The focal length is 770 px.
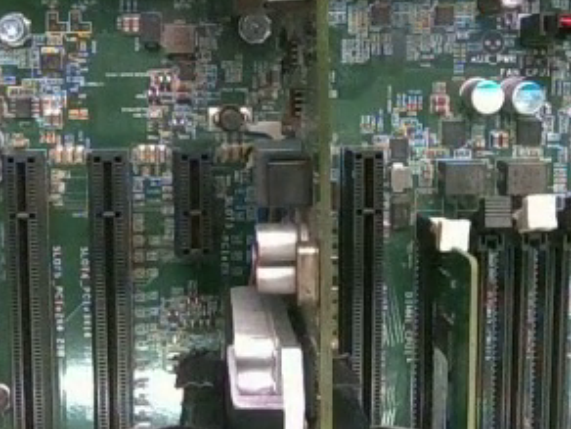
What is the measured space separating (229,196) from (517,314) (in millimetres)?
78

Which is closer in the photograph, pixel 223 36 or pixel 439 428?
pixel 223 36

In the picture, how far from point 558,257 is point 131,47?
4.62 inches

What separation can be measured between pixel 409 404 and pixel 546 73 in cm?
9.0

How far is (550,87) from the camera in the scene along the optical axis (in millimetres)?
196

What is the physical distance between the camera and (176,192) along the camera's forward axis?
0.613ft

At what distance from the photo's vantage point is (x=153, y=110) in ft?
0.610

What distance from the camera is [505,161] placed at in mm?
195

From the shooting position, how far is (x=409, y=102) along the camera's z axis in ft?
0.631

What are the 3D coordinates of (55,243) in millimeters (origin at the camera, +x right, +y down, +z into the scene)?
(-57, 7, 189)

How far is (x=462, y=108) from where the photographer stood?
0.637 ft

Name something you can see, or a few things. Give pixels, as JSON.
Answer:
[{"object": "gpu", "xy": [268, 388]}]

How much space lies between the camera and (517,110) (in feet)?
0.620

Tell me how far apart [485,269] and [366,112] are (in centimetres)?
4.9

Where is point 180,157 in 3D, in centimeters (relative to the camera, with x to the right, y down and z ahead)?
(-2.5, -1.4, 18.2)

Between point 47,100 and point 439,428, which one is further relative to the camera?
point 439,428

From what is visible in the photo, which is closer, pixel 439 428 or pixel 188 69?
pixel 188 69

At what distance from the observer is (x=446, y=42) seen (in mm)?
191
